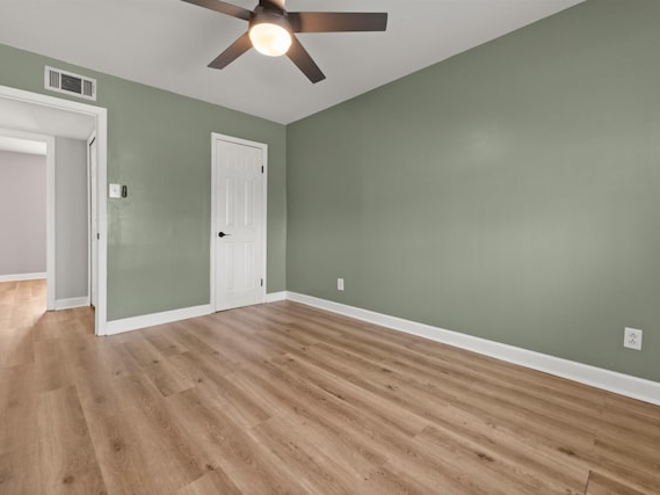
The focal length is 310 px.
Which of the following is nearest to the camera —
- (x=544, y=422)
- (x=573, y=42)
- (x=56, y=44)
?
(x=544, y=422)

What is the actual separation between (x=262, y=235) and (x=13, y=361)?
2.69 m

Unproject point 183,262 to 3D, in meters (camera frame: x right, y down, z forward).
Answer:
(-1.73, 0.18, 3.70)

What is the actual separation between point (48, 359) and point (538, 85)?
4381 millimetres

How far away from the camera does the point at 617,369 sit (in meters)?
1.98

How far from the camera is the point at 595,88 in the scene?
6.68 feet

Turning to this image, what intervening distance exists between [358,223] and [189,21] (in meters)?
2.36

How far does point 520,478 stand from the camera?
1.30m

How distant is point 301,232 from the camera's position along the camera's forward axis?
4.43m

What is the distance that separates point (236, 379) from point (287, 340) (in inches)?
31.8

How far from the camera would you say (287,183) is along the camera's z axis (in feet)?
15.2

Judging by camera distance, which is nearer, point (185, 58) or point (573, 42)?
point (573, 42)

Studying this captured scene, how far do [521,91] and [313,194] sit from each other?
256 centimetres

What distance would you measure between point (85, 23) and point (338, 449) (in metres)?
3.38

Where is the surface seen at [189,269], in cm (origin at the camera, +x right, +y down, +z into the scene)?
(-168, 27, 374)

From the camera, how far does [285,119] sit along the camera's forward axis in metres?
4.42

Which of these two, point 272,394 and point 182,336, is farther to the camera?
point 182,336

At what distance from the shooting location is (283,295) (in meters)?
4.67

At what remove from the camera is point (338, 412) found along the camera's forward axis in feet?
5.91

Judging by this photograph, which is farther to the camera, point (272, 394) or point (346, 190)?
point (346, 190)

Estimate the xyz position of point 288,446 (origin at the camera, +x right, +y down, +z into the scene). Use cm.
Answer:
(-20, 98, 151)

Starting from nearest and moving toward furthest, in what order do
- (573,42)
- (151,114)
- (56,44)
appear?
(573,42) → (56,44) → (151,114)

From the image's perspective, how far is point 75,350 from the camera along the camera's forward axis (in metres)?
2.73
